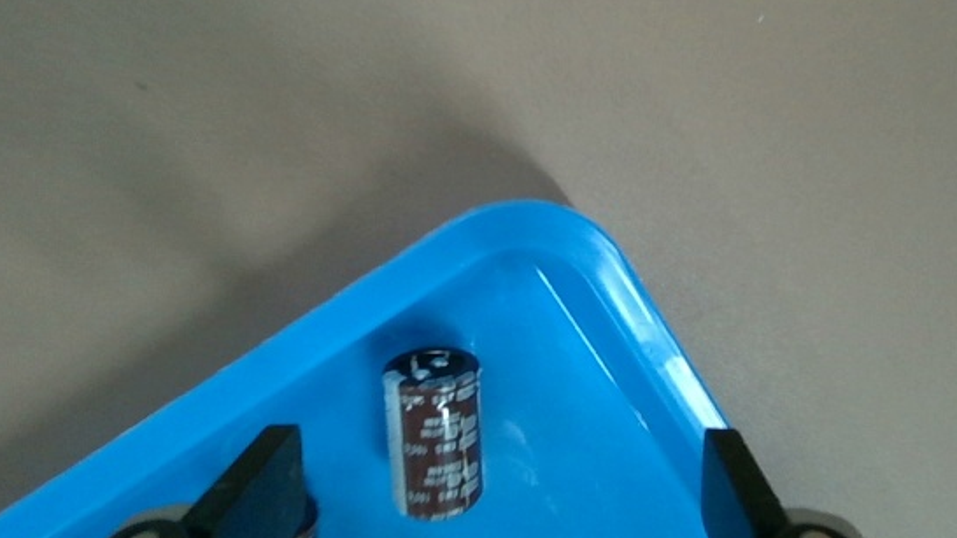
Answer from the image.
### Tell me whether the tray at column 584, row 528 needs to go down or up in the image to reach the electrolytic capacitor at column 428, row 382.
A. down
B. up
B

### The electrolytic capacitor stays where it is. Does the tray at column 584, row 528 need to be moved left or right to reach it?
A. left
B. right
A

